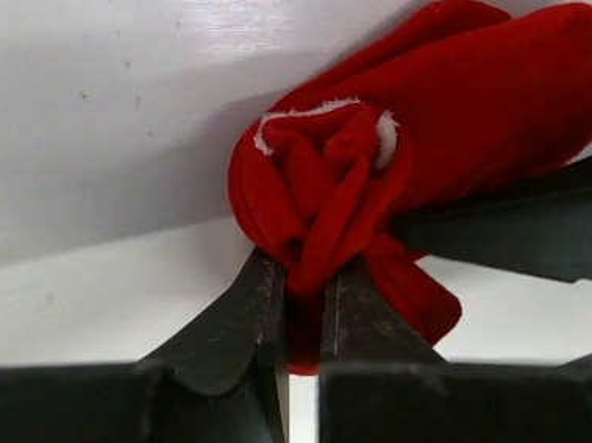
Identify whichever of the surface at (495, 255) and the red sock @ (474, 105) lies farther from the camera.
The surface at (495, 255)
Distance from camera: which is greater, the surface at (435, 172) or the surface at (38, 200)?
The surface at (435, 172)
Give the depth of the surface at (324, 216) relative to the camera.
Roughly 127 mm
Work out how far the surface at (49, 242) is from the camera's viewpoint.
Roughly 141 mm
